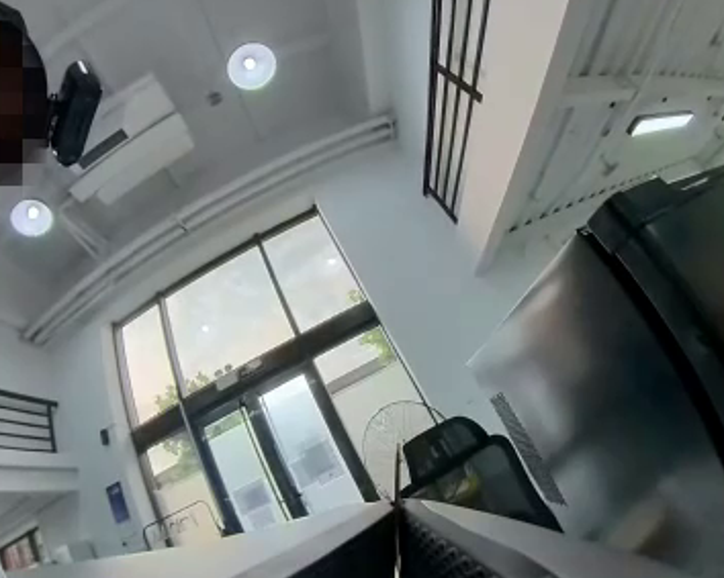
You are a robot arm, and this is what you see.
Which one is deeper in the image, pixel column 236, row 311 or pixel column 410, row 94?

pixel column 236, row 311

Which one is deeper in the image, pixel column 645, row 188 or pixel column 148, row 154?

pixel column 148, row 154

Judging from the image, how far is pixel column 436, row 266 from pixel column 236, row 311 in m?

about 2.51 metres

From the camera, how far is pixel column 436, row 266 in m?

about 3.38 metres

Find out if pixel column 270, row 429 is farther than 1 metre from the camera
Write 1 for yes and 0 for no.

1

What is the Euclidean distance between pixel column 148, row 154 and pixel column 270, row 429 in m?

about 3.44 metres

